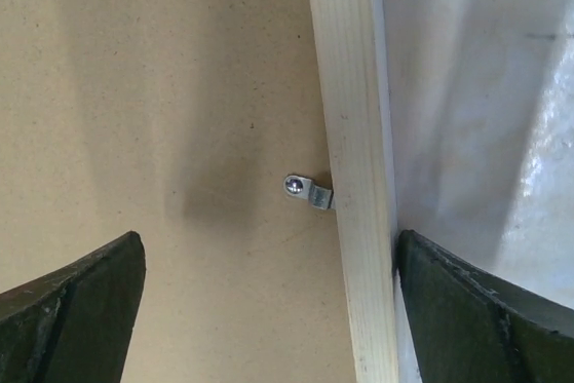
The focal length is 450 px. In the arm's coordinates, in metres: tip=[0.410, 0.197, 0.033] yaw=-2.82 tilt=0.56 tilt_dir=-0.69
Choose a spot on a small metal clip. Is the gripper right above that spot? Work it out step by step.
Small metal clip: at (302, 188)
Where the gripper would land: (282, 223)
Offset right in the image ≈ 0.007 m
Offset up in the image ≈ 0.015 m
Image right, in the arm's axes = (cos(yaw), sin(yaw)) = (cos(-2.82), sin(-2.82)) = (-0.949, -0.316)
Image up, in the arm's axes = (-sin(yaw), cos(yaw)) = (0.316, -0.949)
Move = offset right × image right + offset up × image up = 0.007 × (-0.949, -0.316) + 0.015 × (0.316, -0.949) = (-0.002, -0.016) m
New position = tip + move = (0.410, 0.197) + (-0.002, -0.016) = (0.408, 0.181) m
Length of the move = √((-0.002)² + (-0.016)²) = 0.016 m
Lined up (within 0.02 m)? 0.016 < 0.02, so yes
